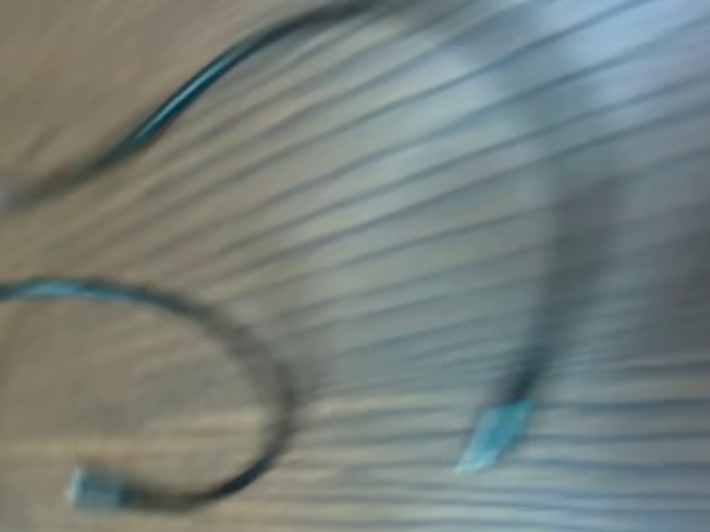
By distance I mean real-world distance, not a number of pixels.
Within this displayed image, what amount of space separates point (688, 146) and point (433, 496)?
12.4cm

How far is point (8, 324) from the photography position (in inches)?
11.78

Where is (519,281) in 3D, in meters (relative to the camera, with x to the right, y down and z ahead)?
(0.045, 0.005, 0.224)

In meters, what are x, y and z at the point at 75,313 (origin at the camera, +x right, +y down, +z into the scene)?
(-0.111, 0.019, 0.284)

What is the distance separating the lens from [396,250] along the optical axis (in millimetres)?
235

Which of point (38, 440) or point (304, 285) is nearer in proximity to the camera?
point (304, 285)

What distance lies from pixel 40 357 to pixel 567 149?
215 millimetres

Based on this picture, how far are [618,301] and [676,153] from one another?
4.0cm

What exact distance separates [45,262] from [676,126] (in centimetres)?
21.9

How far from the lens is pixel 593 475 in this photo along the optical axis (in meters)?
0.228

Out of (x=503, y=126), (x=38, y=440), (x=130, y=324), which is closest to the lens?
(x=503, y=126)

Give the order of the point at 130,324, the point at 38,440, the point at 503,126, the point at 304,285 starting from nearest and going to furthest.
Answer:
1. the point at 503,126
2. the point at 304,285
3. the point at 130,324
4. the point at 38,440

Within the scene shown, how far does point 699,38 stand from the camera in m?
0.199

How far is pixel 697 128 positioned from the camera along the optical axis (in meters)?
0.203

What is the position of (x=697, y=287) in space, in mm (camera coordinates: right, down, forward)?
(85, 6, 210)

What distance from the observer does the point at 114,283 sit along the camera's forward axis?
274 millimetres

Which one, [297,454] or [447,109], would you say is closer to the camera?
[447,109]

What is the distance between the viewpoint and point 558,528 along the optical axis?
234 mm

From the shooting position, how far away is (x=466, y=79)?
219 millimetres

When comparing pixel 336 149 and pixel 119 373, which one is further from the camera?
pixel 119 373

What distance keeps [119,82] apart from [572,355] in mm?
171

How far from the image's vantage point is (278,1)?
0.232 meters

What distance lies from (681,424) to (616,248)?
0.051 meters
